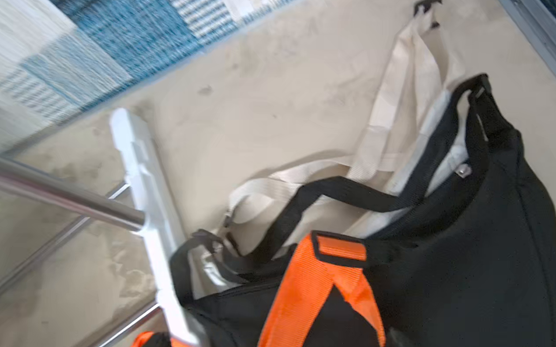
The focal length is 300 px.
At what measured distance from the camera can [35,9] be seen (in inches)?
16.79

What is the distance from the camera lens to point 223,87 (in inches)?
17.41

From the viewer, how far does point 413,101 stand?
33.5 cm

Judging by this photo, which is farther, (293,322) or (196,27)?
(196,27)

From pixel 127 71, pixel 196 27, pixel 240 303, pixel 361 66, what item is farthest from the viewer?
pixel 127 71

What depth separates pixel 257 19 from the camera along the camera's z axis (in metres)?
0.49

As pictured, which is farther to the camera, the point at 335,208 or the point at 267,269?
the point at 335,208

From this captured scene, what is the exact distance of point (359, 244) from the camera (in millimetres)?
243

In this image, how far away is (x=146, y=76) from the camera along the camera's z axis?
21.68 inches

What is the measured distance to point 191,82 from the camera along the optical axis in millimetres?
471

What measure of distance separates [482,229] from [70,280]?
0.50m

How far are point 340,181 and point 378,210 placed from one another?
1.84 inches

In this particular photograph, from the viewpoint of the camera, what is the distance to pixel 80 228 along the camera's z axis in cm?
44.3

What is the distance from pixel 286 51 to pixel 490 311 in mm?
359

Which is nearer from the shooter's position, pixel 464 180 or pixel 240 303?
pixel 464 180

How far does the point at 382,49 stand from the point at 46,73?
21.27 inches

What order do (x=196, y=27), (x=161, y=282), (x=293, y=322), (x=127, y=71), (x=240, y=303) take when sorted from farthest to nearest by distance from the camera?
(x=127, y=71) → (x=196, y=27) → (x=161, y=282) → (x=240, y=303) → (x=293, y=322)

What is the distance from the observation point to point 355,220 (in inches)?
12.12

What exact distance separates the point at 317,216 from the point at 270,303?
0.328 ft

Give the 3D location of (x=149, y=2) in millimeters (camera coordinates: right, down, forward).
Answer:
(-191, -236, 451)

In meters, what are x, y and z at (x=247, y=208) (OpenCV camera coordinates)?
(-0.036, 0.039, 0.349)

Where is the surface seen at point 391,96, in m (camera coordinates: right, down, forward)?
(0.127, -0.080, 0.339)

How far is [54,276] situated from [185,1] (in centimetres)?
43.0
